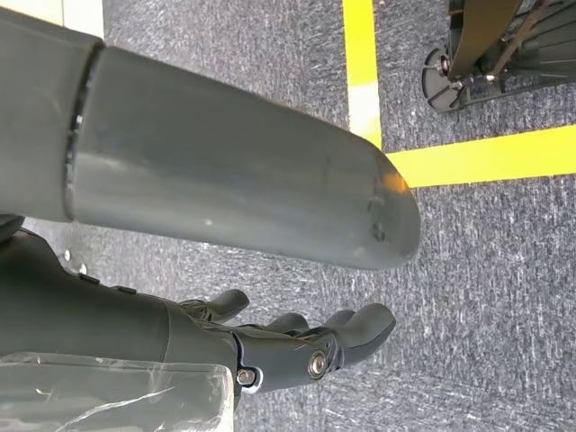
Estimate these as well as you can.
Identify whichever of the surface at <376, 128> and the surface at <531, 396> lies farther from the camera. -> the surface at <376, 128>
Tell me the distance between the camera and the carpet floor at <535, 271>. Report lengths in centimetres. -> about 50.6 centimetres
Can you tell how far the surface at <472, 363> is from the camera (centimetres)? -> about 56.7 centimetres
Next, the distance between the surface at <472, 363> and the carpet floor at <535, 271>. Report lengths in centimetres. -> about 16.6 centimetres
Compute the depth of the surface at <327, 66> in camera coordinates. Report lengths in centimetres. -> about 70.7 centimetres
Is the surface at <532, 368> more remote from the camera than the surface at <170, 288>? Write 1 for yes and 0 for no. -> 0
